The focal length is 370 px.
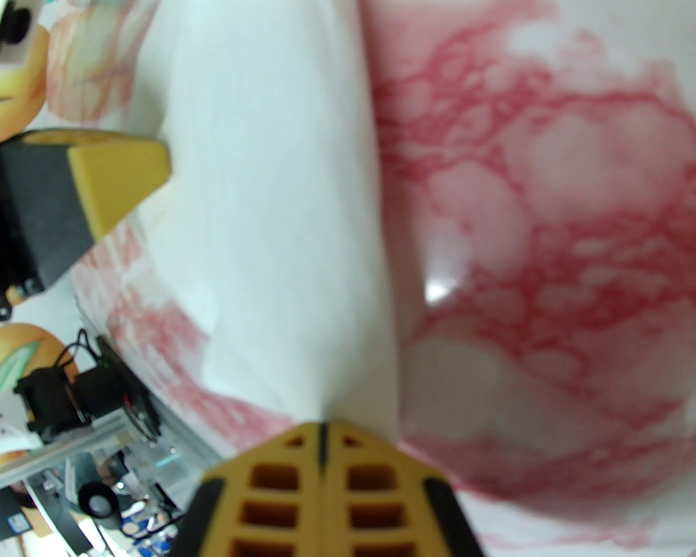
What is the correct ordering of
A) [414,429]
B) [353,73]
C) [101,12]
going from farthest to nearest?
1. [101,12]
2. [414,429]
3. [353,73]

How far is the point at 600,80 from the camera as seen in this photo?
38 mm

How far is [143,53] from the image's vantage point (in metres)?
0.12

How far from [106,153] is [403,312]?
0.338 ft

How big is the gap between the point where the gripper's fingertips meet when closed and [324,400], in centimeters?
1.3

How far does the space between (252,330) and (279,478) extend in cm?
4.7

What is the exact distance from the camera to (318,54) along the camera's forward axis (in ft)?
0.22

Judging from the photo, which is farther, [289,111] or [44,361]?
[44,361]

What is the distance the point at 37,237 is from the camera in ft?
0.32

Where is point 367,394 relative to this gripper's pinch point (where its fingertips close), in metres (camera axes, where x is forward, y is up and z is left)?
(-0.005, 0.016, -0.008)

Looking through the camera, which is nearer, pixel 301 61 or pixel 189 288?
pixel 301 61

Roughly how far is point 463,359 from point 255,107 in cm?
7.7

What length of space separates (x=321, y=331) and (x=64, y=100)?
39.7 cm

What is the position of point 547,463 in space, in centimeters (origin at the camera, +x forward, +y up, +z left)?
(6.3, -4.8, -5.3)

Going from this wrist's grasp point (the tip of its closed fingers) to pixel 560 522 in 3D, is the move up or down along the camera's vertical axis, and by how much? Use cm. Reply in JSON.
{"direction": "down", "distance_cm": 2.4}

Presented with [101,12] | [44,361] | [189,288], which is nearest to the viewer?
[189,288]

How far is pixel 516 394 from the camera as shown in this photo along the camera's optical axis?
6.6cm

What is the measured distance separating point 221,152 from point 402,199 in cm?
5.5

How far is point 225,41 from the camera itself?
0.270ft

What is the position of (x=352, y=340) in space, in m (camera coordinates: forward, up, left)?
(0.083, -0.018, -0.006)

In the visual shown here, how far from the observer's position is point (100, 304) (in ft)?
1.13

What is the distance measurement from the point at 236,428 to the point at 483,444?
138mm

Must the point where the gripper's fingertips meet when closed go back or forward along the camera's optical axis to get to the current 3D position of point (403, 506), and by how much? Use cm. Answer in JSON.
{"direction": "back", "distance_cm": 3.6}

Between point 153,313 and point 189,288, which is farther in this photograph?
point 153,313

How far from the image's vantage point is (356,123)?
6.9 cm

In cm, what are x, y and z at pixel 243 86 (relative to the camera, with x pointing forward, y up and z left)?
(8.4, 4.5, 2.1)

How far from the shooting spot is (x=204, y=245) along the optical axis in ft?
0.39
